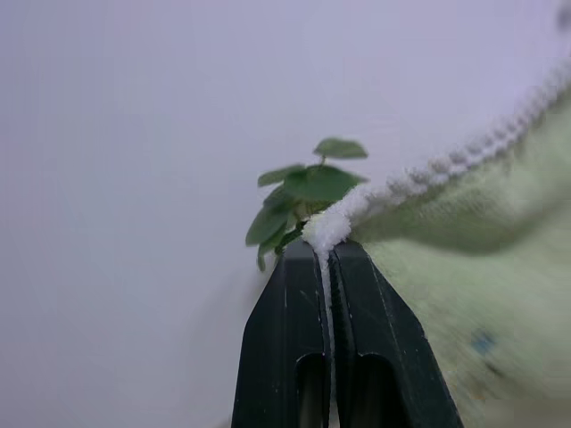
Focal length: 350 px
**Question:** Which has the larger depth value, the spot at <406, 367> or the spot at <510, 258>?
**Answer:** The spot at <510, 258>.

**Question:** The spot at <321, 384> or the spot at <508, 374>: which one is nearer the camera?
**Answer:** The spot at <321, 384>.

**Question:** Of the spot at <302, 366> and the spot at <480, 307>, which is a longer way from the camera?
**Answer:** The spot at <480, 307>.

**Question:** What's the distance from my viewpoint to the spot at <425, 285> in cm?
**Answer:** 10 cm.

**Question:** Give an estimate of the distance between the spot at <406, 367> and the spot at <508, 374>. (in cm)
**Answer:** 5 cm.

